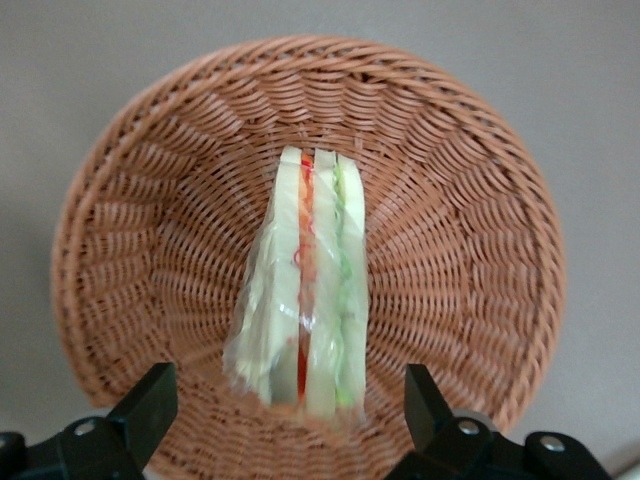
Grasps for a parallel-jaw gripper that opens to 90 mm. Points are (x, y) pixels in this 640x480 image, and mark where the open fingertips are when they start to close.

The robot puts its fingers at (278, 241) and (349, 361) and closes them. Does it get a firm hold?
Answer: No

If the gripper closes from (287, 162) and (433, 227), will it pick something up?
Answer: No

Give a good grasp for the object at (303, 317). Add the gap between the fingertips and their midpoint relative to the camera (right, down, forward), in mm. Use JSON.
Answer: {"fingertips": [[244, 287], [384, 318]], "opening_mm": 67, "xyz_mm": [-4, 27, 180]}

